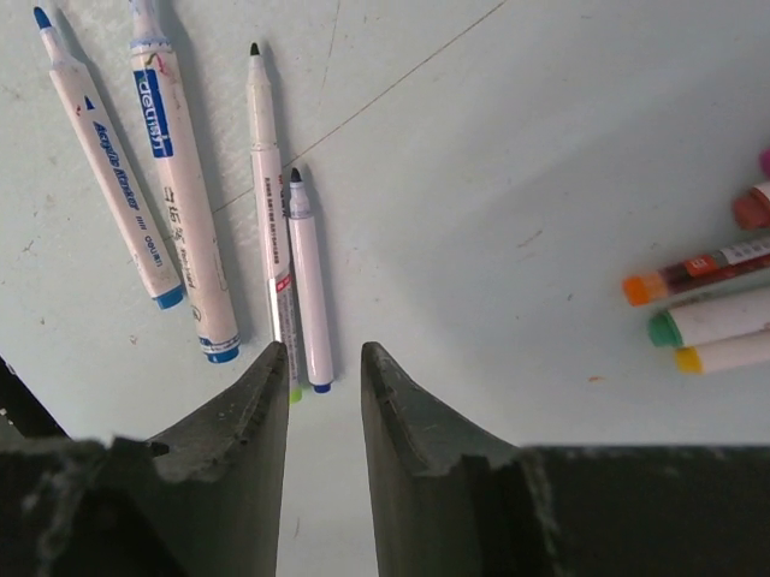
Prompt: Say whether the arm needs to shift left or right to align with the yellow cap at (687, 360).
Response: From what I can see, right.

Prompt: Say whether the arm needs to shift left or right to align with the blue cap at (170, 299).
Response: From what I can see, left.

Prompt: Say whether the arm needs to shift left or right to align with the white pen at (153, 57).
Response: From what I can see, left.

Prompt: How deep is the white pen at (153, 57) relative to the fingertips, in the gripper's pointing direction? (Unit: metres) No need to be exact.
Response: Roughly 0.08 metres ahead of the tips.

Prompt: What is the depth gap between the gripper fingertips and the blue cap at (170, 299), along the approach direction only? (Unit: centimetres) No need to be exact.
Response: That'd be 4 centimetres.

